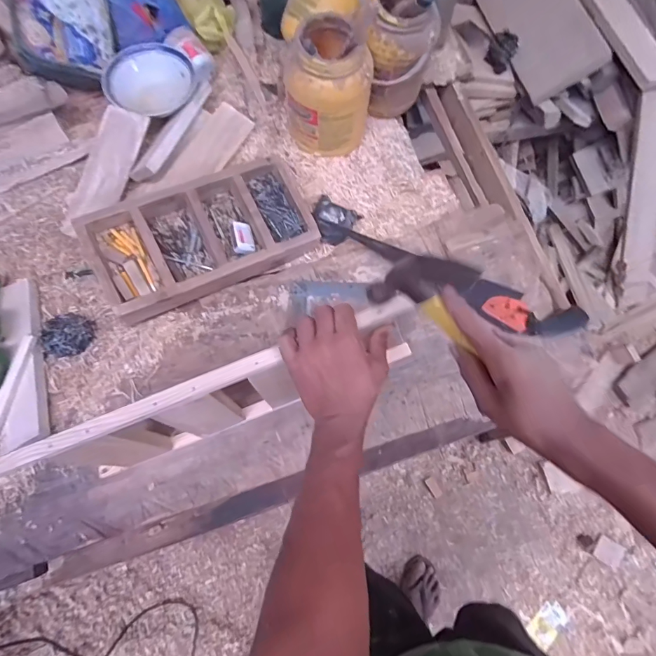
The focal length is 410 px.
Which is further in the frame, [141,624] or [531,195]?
[531,195]

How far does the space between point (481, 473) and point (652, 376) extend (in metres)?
0.66

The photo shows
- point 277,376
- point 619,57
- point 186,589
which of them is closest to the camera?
point 277,376

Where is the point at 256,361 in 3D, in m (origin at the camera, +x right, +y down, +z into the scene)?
(-0.085, 0.039, 0.480)

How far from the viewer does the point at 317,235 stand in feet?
2.47

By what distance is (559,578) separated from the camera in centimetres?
127.0

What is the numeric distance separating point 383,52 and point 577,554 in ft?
4.92

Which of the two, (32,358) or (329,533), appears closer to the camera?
(329,533)

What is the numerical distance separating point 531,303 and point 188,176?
68.8 cm

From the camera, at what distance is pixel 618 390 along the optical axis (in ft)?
4.43

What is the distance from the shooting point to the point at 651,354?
138.5 centimetres

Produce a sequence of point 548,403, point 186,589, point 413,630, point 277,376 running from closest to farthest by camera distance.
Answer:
1. point 548,403
2. point 277,376
3. point 413,630
4. point 186,589

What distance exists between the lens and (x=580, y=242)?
1.48 meters

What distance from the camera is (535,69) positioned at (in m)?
1.26

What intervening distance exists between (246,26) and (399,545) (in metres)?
1.47

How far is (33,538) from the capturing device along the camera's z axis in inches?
24.18

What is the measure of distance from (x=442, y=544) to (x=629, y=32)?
1.51m

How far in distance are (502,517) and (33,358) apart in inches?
53.70

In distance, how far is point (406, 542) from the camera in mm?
1298

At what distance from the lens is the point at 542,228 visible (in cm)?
146.6

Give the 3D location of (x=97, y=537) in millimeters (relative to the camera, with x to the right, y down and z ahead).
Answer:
(-355, 321, 626)

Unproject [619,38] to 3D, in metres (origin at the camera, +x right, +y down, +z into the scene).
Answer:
(0.732, -0.728, 1.023)

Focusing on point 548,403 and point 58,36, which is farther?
point 58,36
